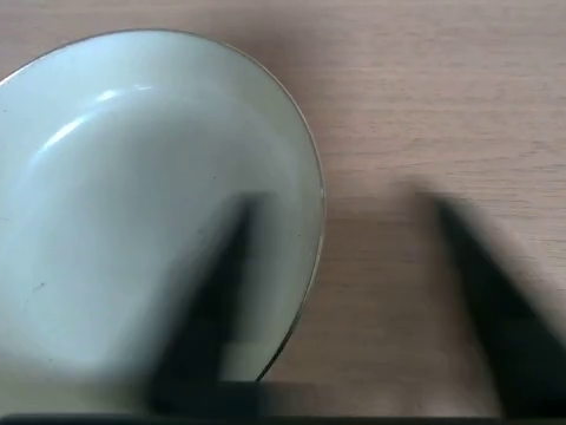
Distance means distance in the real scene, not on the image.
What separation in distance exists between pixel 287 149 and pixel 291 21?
102 mm

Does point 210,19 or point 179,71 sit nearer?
point 179,71

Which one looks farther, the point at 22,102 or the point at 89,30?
the point at 89,30

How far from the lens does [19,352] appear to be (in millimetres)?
153

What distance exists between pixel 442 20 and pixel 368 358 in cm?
16.9

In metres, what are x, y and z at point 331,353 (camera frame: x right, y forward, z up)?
(0.018, 0.139, -0.051)

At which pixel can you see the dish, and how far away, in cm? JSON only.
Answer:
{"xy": [119, 224], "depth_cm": 16.2}

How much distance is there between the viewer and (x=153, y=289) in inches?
6.06

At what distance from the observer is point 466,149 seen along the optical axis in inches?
6.32

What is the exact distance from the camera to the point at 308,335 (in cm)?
14.3

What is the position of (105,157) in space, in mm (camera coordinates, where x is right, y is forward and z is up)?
(-73, 168, 23)

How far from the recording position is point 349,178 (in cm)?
16.5

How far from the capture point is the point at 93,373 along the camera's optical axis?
0.493 ft

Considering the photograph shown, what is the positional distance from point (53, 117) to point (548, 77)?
21.8cm

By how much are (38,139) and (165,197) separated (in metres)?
0.059

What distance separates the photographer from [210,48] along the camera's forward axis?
15.1cm

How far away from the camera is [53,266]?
0.162m
